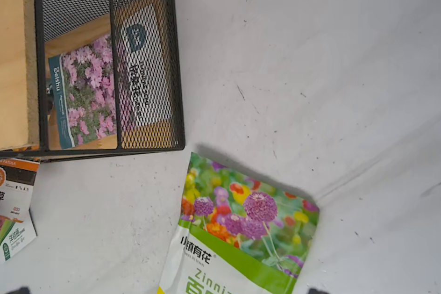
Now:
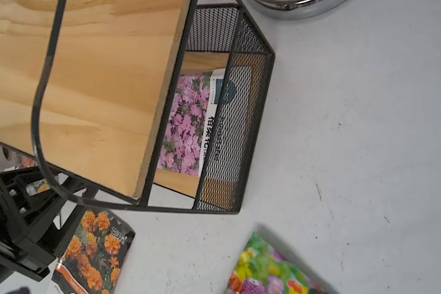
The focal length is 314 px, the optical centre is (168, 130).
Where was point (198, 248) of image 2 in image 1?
[151, 189]
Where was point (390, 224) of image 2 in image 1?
[306, 98]
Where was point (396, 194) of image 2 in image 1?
[306, 67]
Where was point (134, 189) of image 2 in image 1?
moved
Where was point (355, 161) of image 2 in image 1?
[265, 51]
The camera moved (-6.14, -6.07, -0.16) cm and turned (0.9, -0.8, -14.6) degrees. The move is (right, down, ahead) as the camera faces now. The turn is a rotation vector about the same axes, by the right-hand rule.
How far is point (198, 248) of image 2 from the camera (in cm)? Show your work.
In image 1: (151, 189)
Lens distortion: small, but non-square pixels can throw off triangulation
Depth ≈ 34.3 cm
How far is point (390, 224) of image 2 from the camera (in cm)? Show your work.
In image 1: (306, 98)
Lens distortion: small, but non-square pixels can throw off triangulation
Depth ≈ 25.0 cm
